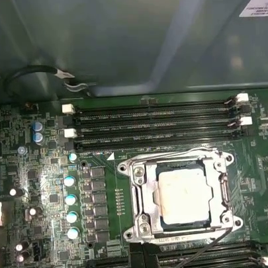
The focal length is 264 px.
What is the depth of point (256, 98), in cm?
24.2
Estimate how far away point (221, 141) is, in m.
0.233
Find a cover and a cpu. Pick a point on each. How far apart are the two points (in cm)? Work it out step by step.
Cover: pixel (138, 204), depth ≈ 21.5 cm
Cpu: pixel (185, 198), depth ≈ 21.6 cm
Gap across the image ≈ 3.8 cm
Depth gap = 21.6 − 21.5 = 0.1 cm
Total distance = √(gap across the image² + depth gap²) = √(3.8² + 0.1²) = 3.8 cm
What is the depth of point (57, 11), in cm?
12.4
